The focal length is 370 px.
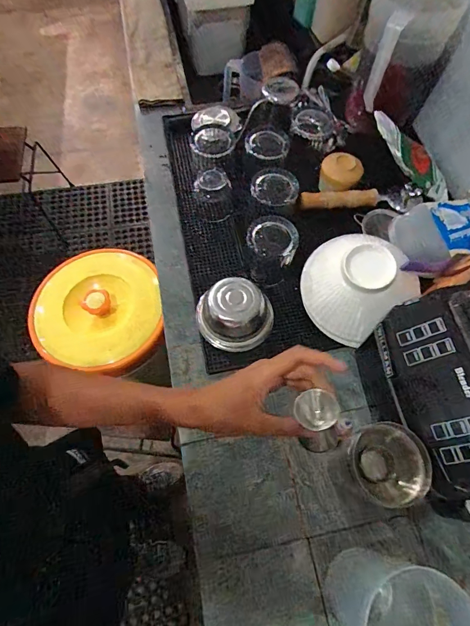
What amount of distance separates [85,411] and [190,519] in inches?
9.02

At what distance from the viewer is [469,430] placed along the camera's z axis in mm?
383

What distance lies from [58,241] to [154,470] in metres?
1.725

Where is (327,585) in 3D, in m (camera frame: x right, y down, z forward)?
(0.118, 0.347, 0.467)

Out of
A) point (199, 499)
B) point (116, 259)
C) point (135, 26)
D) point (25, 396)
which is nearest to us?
point (25, 396)

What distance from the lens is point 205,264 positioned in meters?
0.660

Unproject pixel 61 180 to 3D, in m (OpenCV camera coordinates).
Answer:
(-0.920, -0.705, 1.948)

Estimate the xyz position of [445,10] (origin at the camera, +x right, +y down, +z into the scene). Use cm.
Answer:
(33.4, -48.0, 58.2)

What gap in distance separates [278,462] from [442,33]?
0.758 meters

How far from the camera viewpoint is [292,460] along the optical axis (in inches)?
20.86

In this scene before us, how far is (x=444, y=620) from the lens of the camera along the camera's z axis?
36.8cm

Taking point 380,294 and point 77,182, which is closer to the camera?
point 380,294

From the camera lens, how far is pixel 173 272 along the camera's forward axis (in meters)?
0.669

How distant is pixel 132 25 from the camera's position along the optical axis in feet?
3.438

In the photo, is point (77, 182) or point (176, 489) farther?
point (77, 182)

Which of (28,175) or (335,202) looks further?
(28,175)

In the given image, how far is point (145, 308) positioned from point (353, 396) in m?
0.460

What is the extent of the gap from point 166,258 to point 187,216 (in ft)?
0.314

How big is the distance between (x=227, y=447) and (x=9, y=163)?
1.444 metres

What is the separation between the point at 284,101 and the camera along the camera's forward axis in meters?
0.757

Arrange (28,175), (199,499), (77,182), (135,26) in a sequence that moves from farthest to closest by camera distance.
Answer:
(77,182) > (28,175) > (135,26) > (199,499)

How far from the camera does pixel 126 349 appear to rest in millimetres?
744

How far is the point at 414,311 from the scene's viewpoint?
17.37 inches
